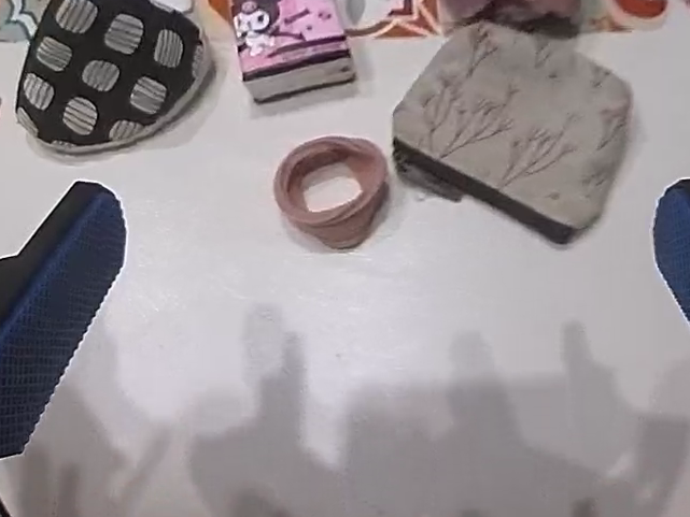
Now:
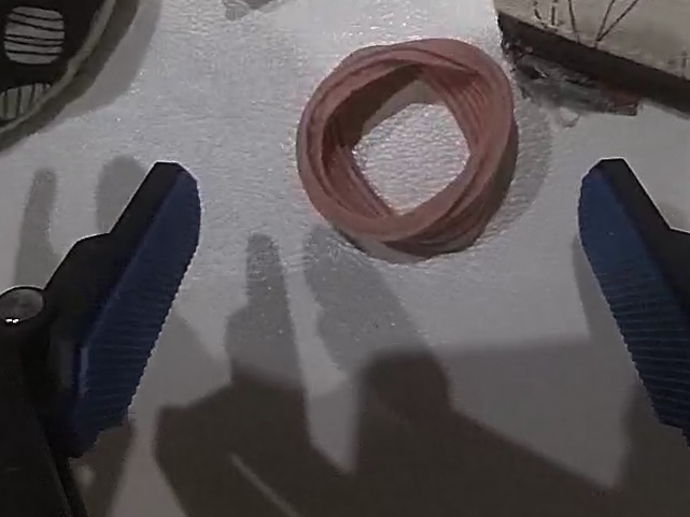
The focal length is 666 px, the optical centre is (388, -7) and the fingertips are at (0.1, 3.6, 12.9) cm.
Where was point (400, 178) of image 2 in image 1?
[319, 198]
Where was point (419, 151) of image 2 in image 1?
[333, 189]
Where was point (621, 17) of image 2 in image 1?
[456, 149]
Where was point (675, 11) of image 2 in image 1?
[487, 150]
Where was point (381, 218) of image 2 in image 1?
[308, 209]
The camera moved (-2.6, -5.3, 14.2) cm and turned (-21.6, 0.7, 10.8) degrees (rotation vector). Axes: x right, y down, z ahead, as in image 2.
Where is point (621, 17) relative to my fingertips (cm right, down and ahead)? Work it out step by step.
Same point in image 1: (456, 149)
Lens distortion: small
Without the rotation = (456, 149) rotated by (21.6, -0.7, -10.8) degrees = (451, -119)
Disparity in x = 451 - 621 = -170 px
Pixels from centre = 451 - 388 = 63 px
Depth = (focal length * move right - pixels from centre * move ahead) / disparity = (666 * (-2.6) - 63 * 14.2) / (-170) = (-1731.6 - 894.6) / (-170) = -2626.2 / (-170) = 15.4 cm
Right of the camera ~ 5.6 cm
Down from the camera ~ 0.6 cm
Offset = (right, down, depth) - fingertips = (5.6, 0.6, 15.4) - (0.1, 3.6, 12.9) = (5.5, -3.0, 2.5) cm
Between the fingers? no
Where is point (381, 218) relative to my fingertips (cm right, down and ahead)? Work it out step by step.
Same point in image 1: (308, 209)
Lens distortion: small
Without the rotation = (308, 209) rotated by (21.6, -0.7, -10.8) degrees = (321, -37)
Disparity in y = -37 - 218 = -255 px
Pixels from centre = -37 - (-7) = -30 px
Depth = (focal length * move down - pixels from centre * move ahead) / disparity = (666 * (-5.3) - (-30) * 14.2) / (-255) = (-3529.8 - (-426)) / (-255) = -3103.8 / (-255) = 12.2 cm
Right of the camera ~ -0.1 cm
Down from the camera ~ 4.3 cm
Offset = (right, down, depth) - fingertips = (-0.1, 4.3, 12.2) - (0.1, 3.6, 12.9) = (-0.2, 0.7, -0.7) cm
Between the fingers? yes
